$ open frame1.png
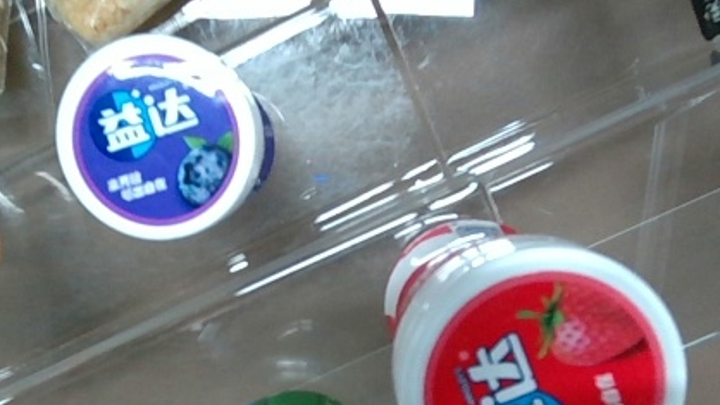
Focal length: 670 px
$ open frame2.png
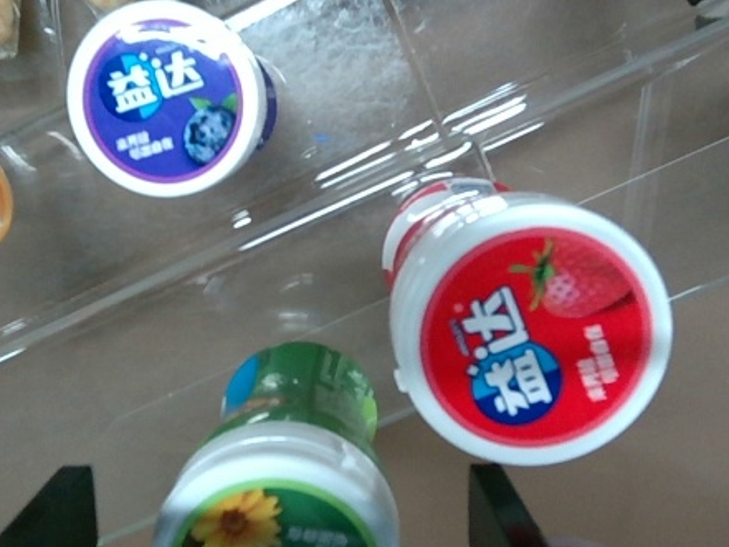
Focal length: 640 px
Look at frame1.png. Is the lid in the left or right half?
left
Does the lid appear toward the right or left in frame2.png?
left
